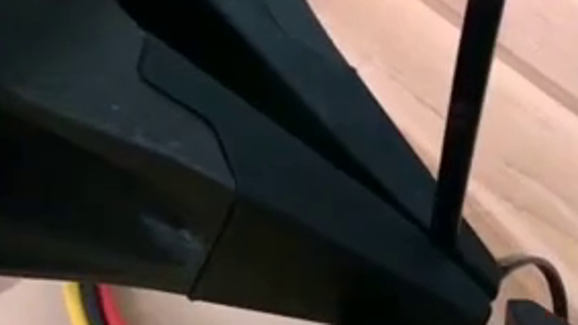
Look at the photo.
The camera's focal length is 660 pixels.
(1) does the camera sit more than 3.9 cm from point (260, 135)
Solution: yep
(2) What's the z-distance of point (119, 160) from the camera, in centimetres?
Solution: 7.6 cm
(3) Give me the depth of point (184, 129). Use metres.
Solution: 0.076 m
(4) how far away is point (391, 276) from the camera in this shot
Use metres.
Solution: 0.084 m
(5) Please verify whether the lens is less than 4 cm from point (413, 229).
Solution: nope
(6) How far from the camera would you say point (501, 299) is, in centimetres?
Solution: 18.1 cm
